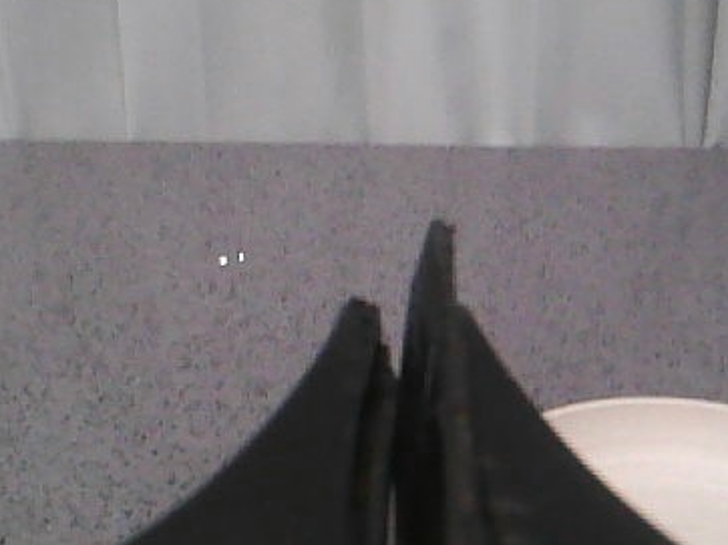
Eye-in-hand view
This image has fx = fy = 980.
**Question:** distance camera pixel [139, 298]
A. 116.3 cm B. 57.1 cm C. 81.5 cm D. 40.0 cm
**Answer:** B. 57.1 cm

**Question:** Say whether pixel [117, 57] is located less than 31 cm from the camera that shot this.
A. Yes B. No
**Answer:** B. No

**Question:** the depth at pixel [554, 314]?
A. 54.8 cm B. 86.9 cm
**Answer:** A. 54.8 cm

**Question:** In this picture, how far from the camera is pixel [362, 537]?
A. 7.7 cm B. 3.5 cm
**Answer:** A. 7.7 cm

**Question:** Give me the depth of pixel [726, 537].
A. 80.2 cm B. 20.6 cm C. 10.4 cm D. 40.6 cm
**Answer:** D. 40.6 cm

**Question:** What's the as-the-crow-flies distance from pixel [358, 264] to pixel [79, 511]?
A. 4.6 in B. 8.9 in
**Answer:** B. 8.9 in

